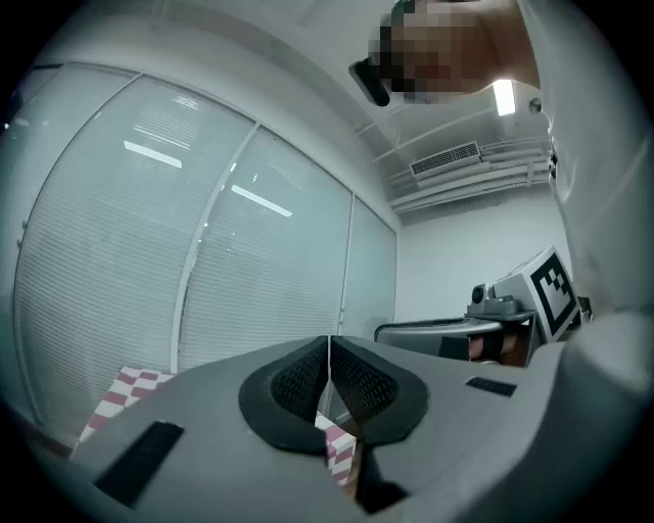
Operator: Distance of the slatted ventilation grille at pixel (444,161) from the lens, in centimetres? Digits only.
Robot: 152.1
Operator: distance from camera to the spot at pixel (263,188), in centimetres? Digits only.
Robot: 91.6
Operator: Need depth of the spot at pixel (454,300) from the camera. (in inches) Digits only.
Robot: 61.0
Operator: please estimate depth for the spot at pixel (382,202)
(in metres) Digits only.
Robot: 2.073
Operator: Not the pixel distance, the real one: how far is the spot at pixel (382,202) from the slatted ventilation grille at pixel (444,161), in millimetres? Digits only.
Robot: 1017
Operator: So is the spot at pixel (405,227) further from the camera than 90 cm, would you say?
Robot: yes
